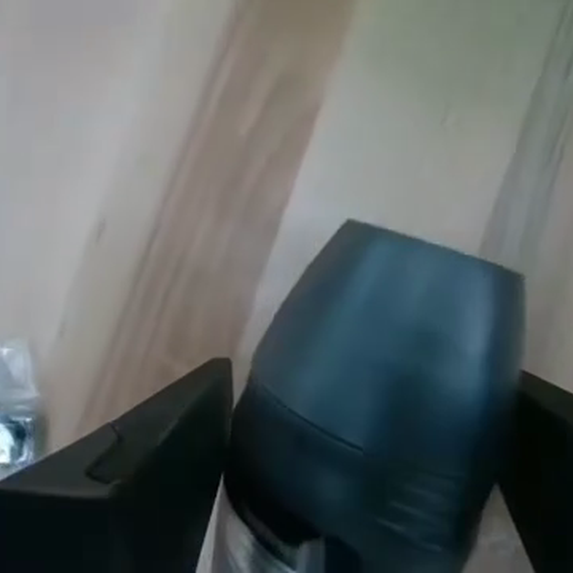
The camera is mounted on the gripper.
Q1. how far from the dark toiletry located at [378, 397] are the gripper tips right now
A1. 3.1cm

